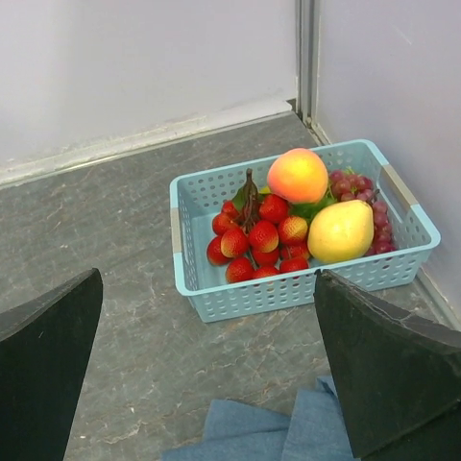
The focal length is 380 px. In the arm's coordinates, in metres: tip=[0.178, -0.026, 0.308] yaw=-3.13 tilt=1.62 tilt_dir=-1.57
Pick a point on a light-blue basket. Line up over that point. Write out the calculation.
Light-blue basket: at (199, 192)
Spot straight below the gripper: (261, 438)
Gap right in the image ≈ -0.062 m
Gap up in the image ≈ 0.336 m
Image right, in the arm's axes = (cos(yaw), sin(yaw)) = (cos(-3.13), sin(-3.13)) = (-1.000, -0.012)
Image up, in the arm's axes = (-sin(yaw), cos(yaw)) = (0.012, -1.000)
Move = gap right × image right + gap up × image up = -0.062 × (-1.000, -0.012) + 0.336 × (0.012, -1.000) = (0.066, -0.335) m
Goal = tip + move = (0.178, -0.026) + (0.066, -0.335) = (0.244, -0.361) m
Length of the move = √(0.066² + (-0.335)²) = 0.341 m
Already lined up (within 0.02 m)? 0.341 ≥ 0.02, so no
